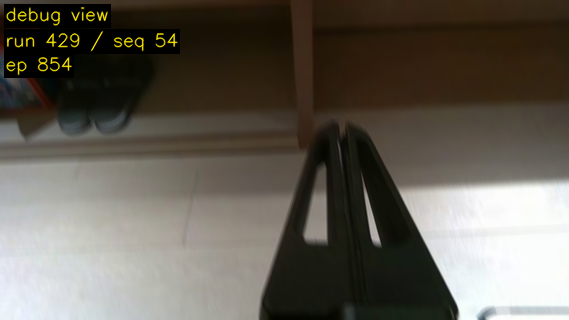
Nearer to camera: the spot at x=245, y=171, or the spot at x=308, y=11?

spot at x=308, y=11

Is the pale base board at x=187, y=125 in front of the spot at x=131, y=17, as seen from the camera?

Yep.

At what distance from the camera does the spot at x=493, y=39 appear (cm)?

113.5

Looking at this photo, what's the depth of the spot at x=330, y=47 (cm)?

116.8

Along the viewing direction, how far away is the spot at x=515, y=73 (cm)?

103.6

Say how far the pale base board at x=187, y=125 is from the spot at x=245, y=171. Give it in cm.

18.6

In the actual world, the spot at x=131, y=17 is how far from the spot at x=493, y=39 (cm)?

117.3

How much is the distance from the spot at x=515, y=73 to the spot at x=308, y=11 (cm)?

77.2

